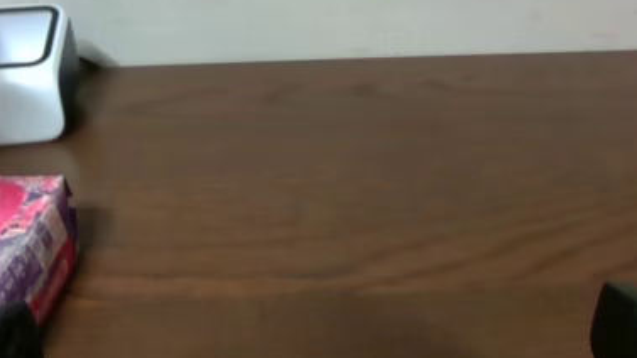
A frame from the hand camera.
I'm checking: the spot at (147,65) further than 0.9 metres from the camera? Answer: no
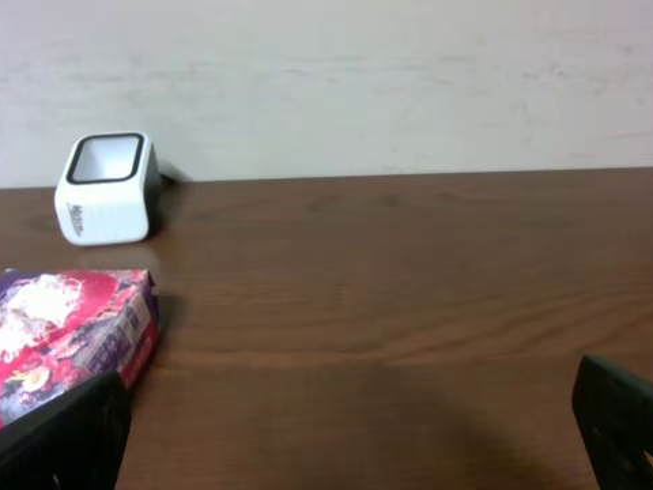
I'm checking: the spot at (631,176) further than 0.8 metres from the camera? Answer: no
